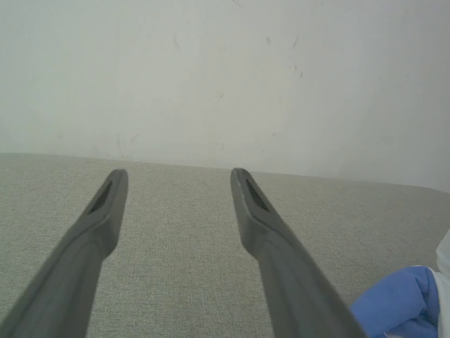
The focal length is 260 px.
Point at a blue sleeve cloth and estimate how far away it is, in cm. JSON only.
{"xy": [395, 310], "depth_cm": 20.9}
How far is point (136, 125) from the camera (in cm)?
65.4
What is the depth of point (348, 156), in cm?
71.6
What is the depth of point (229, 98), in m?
0.633
